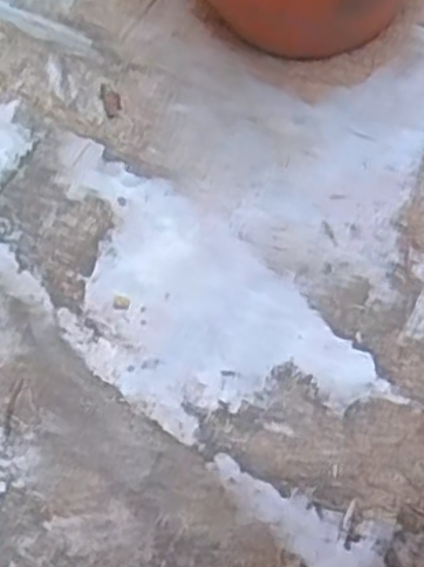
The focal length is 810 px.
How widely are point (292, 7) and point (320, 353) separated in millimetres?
233

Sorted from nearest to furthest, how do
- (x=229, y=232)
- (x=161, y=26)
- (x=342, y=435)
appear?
(x=342, y=435) → (x=229, y=232) → (x=161, y=26)

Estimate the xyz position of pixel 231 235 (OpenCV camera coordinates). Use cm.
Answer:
(1.5, -3.4, 56.8)

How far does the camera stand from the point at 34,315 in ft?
1.89

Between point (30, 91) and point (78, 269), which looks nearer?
point (78, 269)

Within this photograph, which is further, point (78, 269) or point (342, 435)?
point (78, 269)

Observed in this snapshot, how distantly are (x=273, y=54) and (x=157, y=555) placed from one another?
361 mm

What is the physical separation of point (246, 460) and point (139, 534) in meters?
0.08

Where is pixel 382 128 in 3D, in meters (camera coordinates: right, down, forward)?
(0.124, -0.113, 0.573)

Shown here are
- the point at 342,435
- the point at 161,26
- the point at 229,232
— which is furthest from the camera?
the point at 161,26

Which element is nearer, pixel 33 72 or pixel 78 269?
pixel 78 269

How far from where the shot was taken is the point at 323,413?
0.51 metres

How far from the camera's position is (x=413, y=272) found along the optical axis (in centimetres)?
53.0

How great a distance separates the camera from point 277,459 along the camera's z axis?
1.666ft

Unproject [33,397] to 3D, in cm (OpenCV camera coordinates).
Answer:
(-11.6, 7.4, 55.5)

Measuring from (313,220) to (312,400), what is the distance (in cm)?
12.7

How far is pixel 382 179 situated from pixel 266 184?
8.2cm

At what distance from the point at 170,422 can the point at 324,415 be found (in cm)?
9.9

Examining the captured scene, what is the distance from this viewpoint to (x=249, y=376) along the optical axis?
1.746ft

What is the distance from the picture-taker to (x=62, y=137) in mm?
623

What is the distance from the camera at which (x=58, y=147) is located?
0.62 meters

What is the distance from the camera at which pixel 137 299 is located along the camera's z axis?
1.856ft

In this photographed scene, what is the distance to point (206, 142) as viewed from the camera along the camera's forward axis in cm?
59.8
